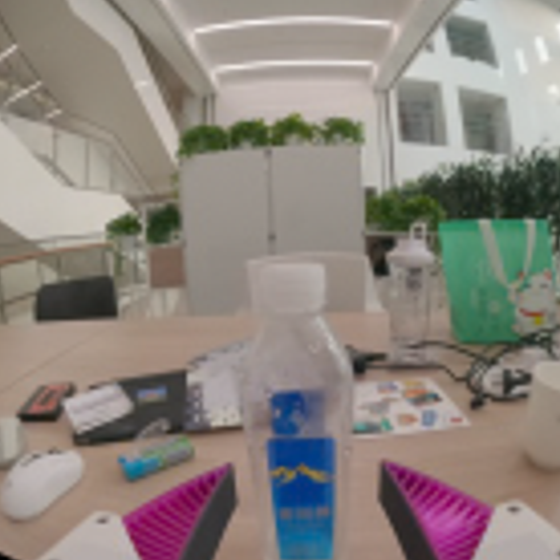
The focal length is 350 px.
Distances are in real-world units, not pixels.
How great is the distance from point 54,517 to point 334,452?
0.921 feet

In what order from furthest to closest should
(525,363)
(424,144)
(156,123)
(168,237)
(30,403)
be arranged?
(424,144), (156,123), (168,237), (525,363), (30,403)

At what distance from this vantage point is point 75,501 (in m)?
0.248

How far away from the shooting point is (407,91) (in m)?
6.863

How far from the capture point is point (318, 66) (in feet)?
24.562

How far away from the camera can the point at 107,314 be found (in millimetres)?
1421

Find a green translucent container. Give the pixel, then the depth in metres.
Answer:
(493,277), 0.610 metres

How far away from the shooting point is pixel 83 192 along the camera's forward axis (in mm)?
4264

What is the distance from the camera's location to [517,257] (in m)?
0.587

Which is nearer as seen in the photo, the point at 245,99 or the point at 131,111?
the point at 131,111

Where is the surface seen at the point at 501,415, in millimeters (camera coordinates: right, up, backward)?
(280, -165, -362)

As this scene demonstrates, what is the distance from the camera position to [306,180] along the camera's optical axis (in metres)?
2.913

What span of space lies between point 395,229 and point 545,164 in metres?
1.667

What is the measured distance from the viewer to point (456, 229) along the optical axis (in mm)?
641

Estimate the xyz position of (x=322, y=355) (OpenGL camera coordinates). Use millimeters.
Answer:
(20, -35, -161)

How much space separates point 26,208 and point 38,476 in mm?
3894

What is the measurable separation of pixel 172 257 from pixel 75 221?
6.779ft

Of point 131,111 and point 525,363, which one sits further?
point 131,111

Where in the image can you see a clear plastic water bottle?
(302, 428)
